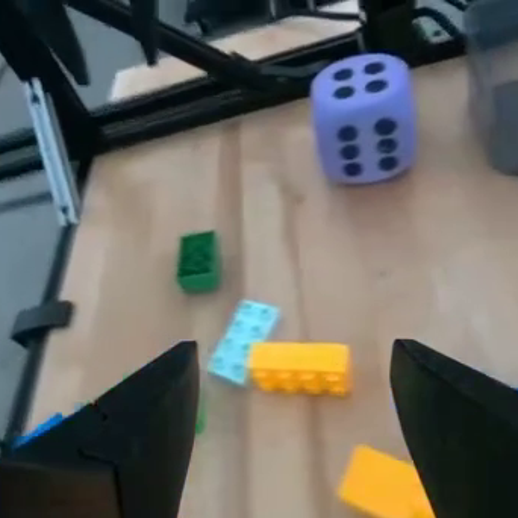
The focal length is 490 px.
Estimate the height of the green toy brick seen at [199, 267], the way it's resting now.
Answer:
22 millimetres
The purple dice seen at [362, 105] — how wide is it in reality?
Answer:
77 millimetres
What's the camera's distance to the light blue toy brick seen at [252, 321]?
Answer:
368 millimetres
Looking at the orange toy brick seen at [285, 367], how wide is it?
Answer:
33 millimetres
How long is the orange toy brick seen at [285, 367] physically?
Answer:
64 millimetres
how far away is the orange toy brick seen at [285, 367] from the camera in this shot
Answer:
315 millimetres
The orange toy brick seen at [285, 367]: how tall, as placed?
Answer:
32 millimetres
